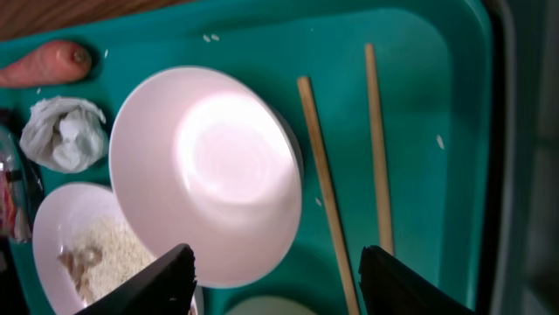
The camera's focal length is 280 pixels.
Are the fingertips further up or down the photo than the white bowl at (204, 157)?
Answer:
down
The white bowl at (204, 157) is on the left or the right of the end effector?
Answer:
left
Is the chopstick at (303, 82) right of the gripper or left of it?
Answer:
right
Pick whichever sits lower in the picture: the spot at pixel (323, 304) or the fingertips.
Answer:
the spot at pixel (323, 304)
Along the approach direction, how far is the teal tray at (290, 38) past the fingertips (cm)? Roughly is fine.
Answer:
11cm
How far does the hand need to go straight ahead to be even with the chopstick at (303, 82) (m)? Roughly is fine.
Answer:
0.10m
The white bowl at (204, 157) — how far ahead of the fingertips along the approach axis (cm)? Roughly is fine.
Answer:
11cm
